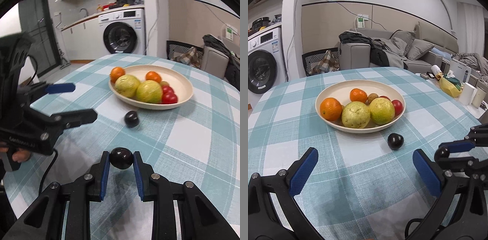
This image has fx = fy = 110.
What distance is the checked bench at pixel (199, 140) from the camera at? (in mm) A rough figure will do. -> approximately 153 millimeters
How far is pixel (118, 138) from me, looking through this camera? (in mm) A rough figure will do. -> approximately 176 millimeters
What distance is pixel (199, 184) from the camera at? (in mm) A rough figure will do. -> approximately 106 millimeters
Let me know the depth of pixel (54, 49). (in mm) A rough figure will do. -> approximately 1729 millimeters
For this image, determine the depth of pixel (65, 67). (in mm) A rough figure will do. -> approximately 2009 millimeters
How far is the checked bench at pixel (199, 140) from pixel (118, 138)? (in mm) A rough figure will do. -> approximately 136 millimeters
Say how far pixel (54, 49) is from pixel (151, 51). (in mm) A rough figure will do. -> approximately 1963 millimeters
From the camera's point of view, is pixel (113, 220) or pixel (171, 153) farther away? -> pixel (171, 153)
